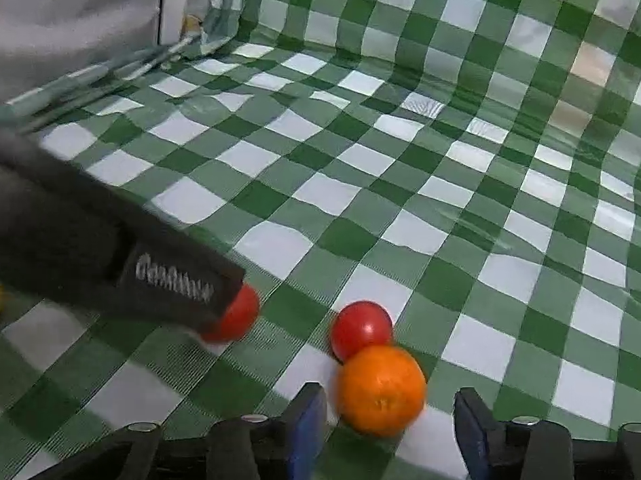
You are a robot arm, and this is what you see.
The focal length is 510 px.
What's the actual width across the tangerine at pixel (x=381, y=382) (millimetres)? Roughly is fine.
37 mm

Give me the depth of the tangerine at pixel (x=381, y=382). (in millimetres) Roughly is fine.
203 mm

